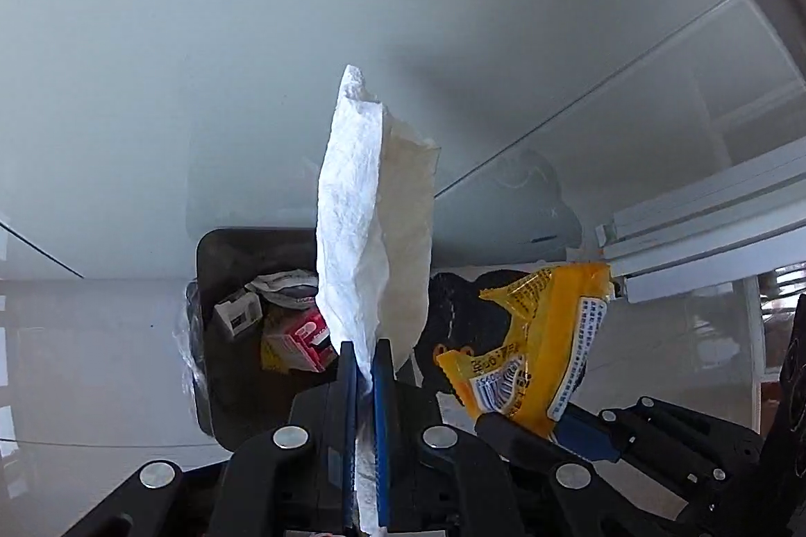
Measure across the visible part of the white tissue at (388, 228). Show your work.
Actual span ~ 3.6 cm
Opposite edges: (317, 223), (430, 231)
Apparent span = sqrt((430 - 317)**2 + (231 - 223)**2) = 113 px
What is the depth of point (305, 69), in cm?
16.2
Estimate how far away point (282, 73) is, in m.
0.163
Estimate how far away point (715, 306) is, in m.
1.302
